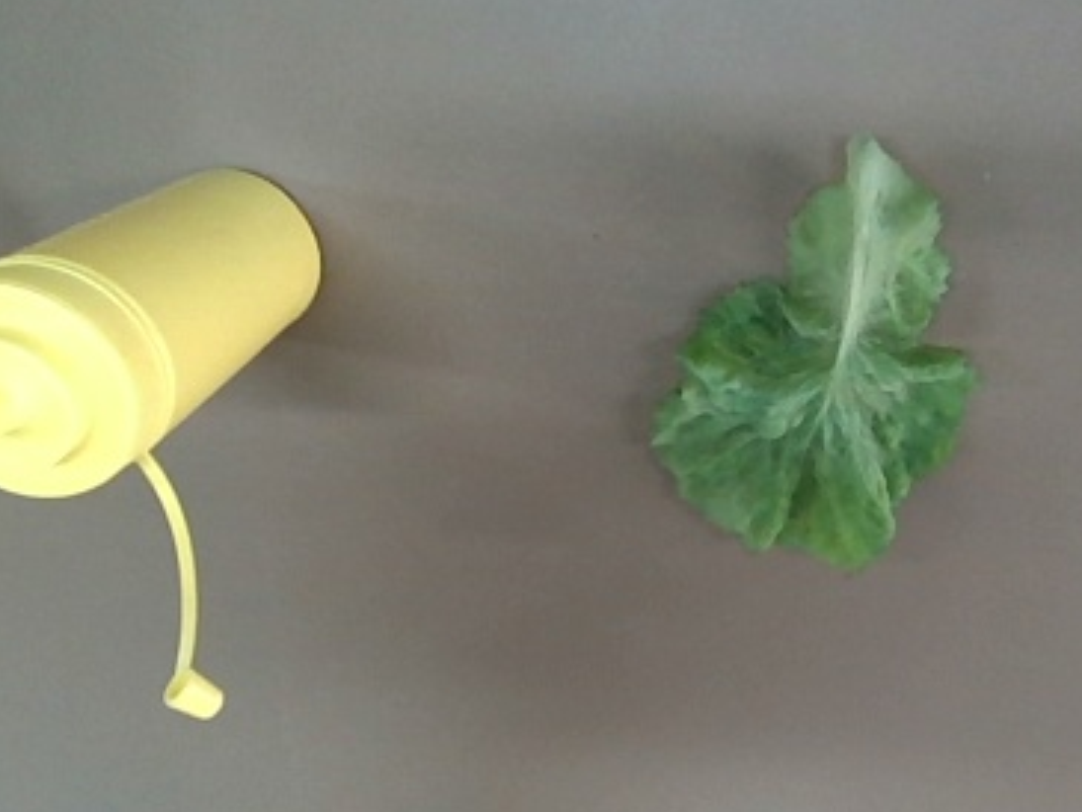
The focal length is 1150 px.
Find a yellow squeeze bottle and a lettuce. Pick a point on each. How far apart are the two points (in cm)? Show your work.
Yellow squeeze bottle: at (51, 365), depth ≈ 29.4 cm
Lettuce: at (810, 413), depth ≈ 45.3 cm
Gap across the image ≈ 21.2 cm
Depth gap = 45.3 - 29.4 = 15.9 cm
Distance = sqrt(gap across the image^2 + depth gap^2) = sqrt(21.2^2 + 15.9^2) = 26.5 cm
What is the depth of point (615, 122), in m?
0.421
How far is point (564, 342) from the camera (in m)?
0.461
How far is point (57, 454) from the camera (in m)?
0.304
